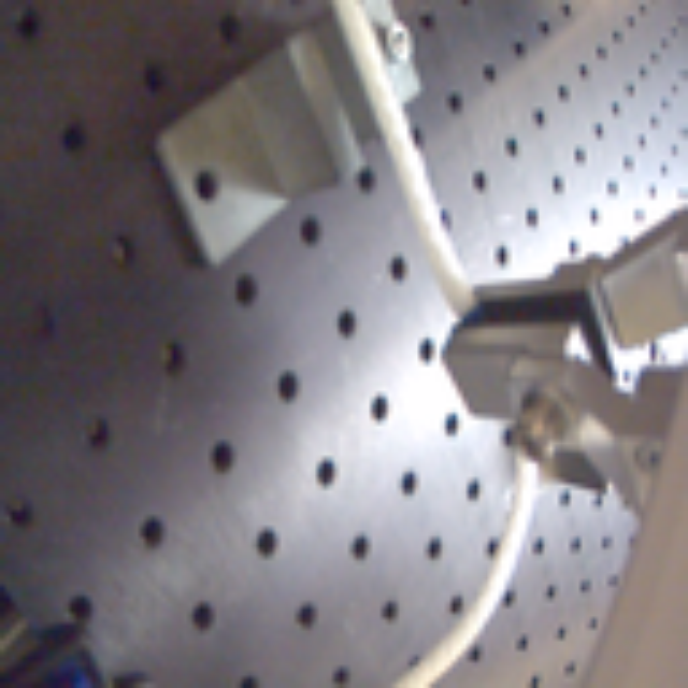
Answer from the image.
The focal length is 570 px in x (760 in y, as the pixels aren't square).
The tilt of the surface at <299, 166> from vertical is 2 degrees.
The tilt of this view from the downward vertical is 36 degrees.
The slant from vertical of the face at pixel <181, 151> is 89 degrees.
